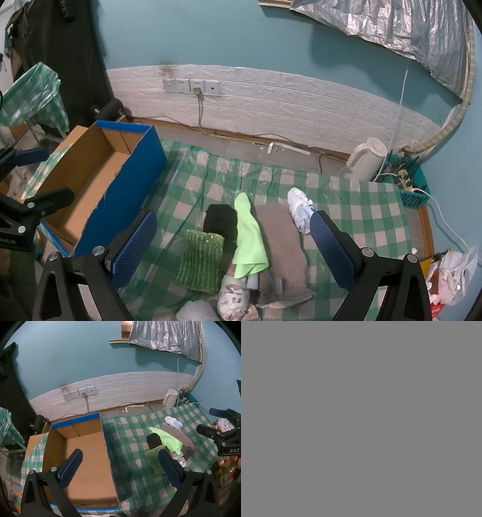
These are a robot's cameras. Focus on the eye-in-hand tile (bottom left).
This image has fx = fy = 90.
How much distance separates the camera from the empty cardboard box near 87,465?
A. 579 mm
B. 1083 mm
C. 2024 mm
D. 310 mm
D
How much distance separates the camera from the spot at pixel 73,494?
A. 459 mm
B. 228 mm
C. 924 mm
B
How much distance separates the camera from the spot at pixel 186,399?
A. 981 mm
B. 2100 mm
A
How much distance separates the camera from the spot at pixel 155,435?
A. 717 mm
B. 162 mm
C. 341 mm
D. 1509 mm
C
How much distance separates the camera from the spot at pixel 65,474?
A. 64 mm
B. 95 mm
A
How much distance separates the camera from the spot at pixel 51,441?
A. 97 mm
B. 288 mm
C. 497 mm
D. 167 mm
B
